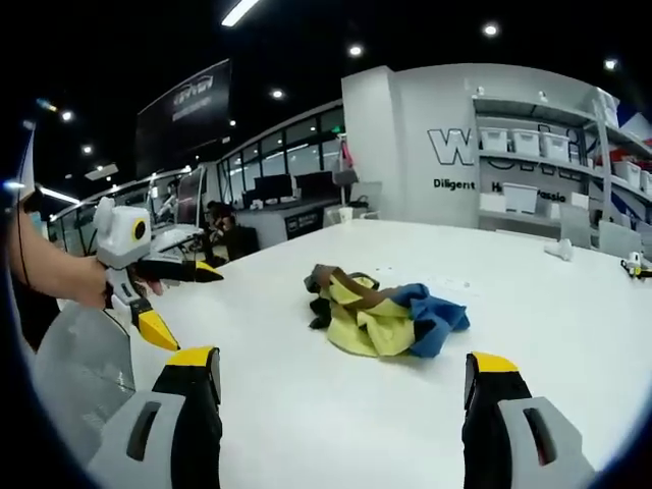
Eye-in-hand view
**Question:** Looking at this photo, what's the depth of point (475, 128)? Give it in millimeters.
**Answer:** Around 1369 millimeters.

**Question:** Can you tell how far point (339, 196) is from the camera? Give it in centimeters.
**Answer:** The camera is 308.7 centimeters from point (339, 196).

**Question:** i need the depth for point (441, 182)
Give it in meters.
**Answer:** It's roughly 2.314 meters from the lens.

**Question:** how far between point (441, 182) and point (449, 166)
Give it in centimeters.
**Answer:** Straight line: 23.6 centimeters.

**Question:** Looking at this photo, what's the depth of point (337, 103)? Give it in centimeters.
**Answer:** It's roughly 325.4 centimeters from the lens.

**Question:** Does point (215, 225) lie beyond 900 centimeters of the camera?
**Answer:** No

